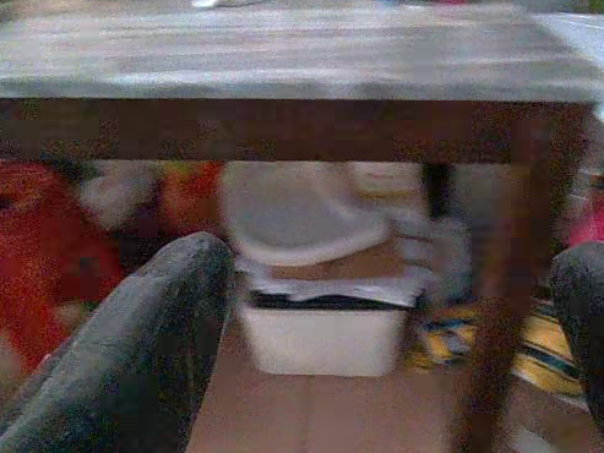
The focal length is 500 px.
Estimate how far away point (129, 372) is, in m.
0.063
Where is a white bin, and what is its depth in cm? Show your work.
Location: (336, 342)
Edges: (246, 337), (398, 345)
Size in the image = √((398 - 246)² + (345 - 337)²) = 152 px
Physical size ≈ 29.1 cm
Depth = focal length × physical size / size in the image = 500 × 29.1 / 152 = 95.7 cm
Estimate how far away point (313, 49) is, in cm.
50.0
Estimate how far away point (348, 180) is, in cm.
106.4
